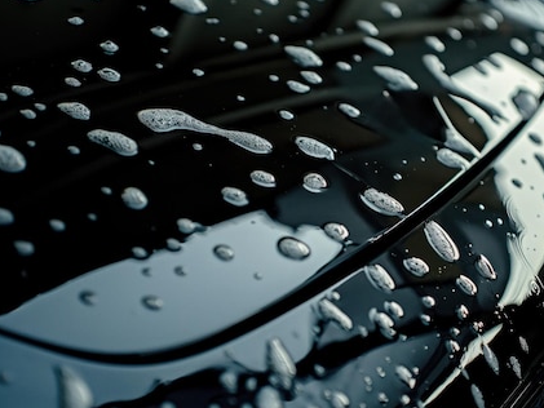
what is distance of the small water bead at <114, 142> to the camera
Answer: 39 cm
